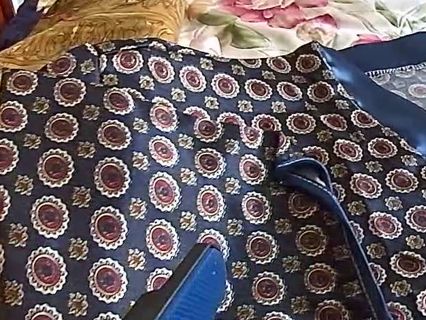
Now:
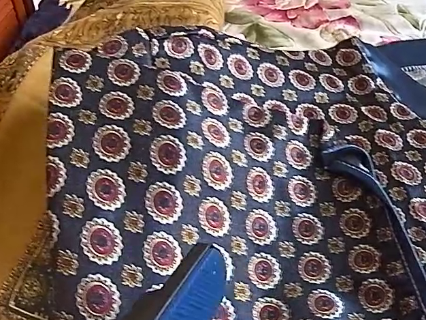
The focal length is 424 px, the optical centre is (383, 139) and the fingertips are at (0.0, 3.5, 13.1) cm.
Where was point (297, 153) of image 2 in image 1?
[250, 167]
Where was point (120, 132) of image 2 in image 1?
[64, 156]
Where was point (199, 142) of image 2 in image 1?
[144, 162]
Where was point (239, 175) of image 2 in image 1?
[187, 195]
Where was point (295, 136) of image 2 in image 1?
[249, 149]
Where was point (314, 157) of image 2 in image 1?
[268, 171]
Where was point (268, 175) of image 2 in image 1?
[219, 192]
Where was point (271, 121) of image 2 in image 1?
[223, 135]
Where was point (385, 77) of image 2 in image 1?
[346, 83]
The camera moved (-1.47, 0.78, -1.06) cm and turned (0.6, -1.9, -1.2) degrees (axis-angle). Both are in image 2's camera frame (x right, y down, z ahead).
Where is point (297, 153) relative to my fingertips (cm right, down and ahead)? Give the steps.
Match in image 1: (250, 167)
Lens distortion: too large to triangulate
Estimated depth ≈ 21.3 cm
Right of the camera = (x − centre x) × depth / focal length = (297 − 383) × 21.3 / 424 = -4.3 cm
Down from the camera = (y − centre y) × depth / focal length = (153 − 139) × 21.3 / 424 = 0.7 cm
Offset = (right, down, depth) − fingertips = (-4.3, 0.7, 21.3) − (0.0, 3.5, 13.1) = (-4.3, -2.8, 8.2) cm
Would the fingertips close on that exact spot? no
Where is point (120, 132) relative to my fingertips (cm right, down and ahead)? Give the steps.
Match in image 1: (64, 156)
Lens distortion: too large to triangulate
Estimated depth ≈ 14.1 cm
Right of the camera ≈ -10.2 cm
Down from the camera ≈ -0.2 cm
Offset = (right, down, depth) − fingertips = (-10.2, -0.2, 14.1) − (0.0, 3.5, 13.1) = (-10.2, -3.7, 1.0) cm
Would the fingertips close on that exact spot? no
